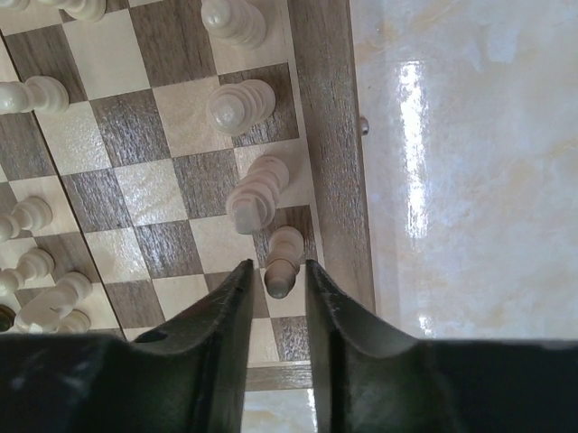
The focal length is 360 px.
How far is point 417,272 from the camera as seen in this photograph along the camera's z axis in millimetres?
200

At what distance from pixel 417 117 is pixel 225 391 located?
0.148 metres

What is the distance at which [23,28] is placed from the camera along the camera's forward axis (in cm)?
14.6

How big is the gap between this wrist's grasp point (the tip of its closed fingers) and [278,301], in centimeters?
4.4

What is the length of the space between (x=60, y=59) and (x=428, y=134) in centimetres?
16.9

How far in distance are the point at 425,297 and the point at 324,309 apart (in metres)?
0.135

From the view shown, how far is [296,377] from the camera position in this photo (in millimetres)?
206

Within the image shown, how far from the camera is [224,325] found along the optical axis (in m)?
0.081

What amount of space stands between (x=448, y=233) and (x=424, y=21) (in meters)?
0.104

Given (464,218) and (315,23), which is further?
(464,218)

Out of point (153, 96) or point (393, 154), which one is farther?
point (393, 154)

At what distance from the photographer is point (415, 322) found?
0.697 feet

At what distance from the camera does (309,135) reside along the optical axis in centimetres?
15.2

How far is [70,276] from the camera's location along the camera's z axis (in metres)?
0.187

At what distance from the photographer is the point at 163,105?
0.153m

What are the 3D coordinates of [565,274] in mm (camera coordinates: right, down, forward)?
(151, 30, 191)

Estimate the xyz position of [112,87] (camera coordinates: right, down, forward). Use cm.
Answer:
(-7.7, -5.7, 15.2)

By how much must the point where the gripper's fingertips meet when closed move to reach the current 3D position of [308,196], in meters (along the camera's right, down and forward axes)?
(0.013, -0.031, 0.014)

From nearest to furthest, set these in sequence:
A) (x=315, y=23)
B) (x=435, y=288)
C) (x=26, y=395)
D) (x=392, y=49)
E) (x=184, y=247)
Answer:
(x=26, y=395)
(x=315, y=23)
(x=392, y=49)
(x=184, y=247)
(x=435, y=288)

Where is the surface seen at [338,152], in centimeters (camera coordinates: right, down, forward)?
(2.1, -2.9, 15.4)

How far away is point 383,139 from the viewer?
174 mm

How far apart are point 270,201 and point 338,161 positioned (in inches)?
1.93

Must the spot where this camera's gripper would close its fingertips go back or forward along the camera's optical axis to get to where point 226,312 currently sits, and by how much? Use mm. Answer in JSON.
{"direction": "back", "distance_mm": 60}

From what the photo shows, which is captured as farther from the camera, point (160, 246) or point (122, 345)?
point (160, 246)

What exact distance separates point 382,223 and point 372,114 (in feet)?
0.189

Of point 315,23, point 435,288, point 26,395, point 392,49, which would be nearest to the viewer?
point 26,395

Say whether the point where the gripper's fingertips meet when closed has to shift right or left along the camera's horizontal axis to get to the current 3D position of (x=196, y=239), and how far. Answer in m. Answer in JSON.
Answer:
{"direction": "left", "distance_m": 0.042}
